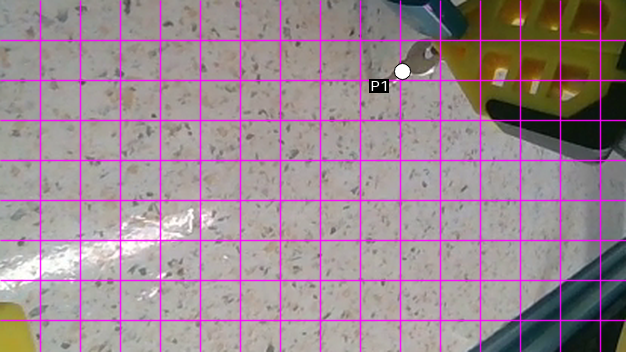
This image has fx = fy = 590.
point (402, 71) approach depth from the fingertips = 14 centimetres
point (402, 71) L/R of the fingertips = Right
